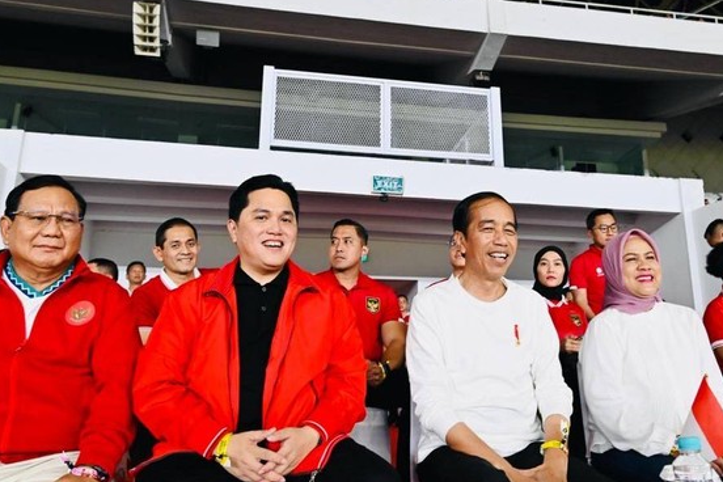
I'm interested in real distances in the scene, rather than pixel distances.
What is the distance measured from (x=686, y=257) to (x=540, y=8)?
3.95 metres

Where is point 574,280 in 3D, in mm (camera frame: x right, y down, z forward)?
(1374, 258, 3332)

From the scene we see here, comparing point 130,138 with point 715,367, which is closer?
point 715,367

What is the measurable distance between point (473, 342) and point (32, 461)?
1.19 metres

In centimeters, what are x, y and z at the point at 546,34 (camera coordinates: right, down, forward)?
(263, -293, 731)

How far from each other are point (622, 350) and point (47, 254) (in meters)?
1.71

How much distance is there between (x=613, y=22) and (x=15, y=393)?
8.46 metres

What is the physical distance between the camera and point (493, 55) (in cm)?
752

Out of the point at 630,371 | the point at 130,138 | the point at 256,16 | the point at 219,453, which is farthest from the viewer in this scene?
the point at 256,16

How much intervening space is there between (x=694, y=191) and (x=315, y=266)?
497 cm

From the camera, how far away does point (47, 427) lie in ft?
4.12

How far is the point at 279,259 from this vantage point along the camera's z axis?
57.3 inches

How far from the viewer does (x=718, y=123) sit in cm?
1017

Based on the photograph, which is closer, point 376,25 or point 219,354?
point 219,354

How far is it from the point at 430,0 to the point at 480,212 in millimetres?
6450

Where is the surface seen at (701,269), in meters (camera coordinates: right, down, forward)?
(4.22, 0.35, 6.44)

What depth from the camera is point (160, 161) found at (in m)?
5.44

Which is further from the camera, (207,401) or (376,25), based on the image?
(376,25)

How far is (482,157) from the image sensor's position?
610 centimetres

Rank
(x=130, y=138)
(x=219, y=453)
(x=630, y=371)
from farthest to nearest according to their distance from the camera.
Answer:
1. (x=130, y=138)
2. (x=630, y=371)
3. (x=219, y=453)

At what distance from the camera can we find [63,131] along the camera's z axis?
541cm

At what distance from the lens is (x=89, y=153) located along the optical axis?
5346 mm

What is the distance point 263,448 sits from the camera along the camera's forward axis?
4.00ft
